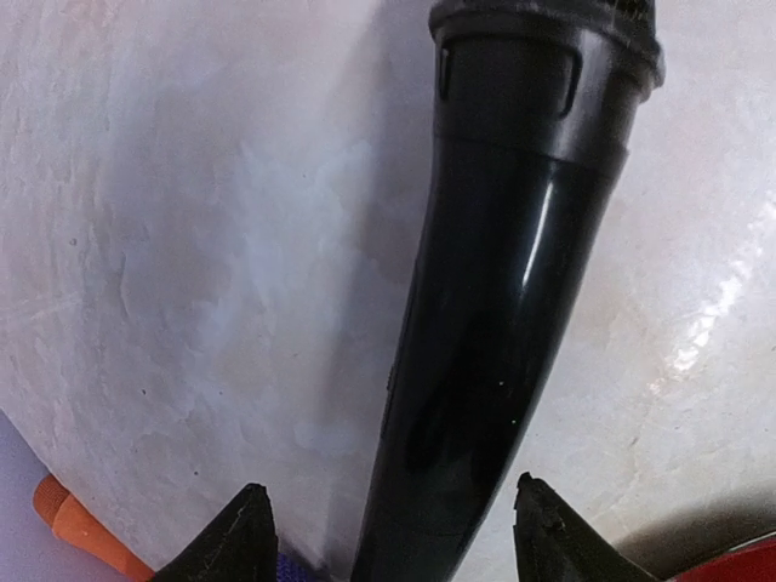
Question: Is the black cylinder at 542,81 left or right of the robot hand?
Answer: right

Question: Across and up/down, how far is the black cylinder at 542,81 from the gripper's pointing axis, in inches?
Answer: 1.0 in right, then 3.6 in up

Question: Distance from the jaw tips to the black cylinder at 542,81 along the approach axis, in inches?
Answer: 0.4 in

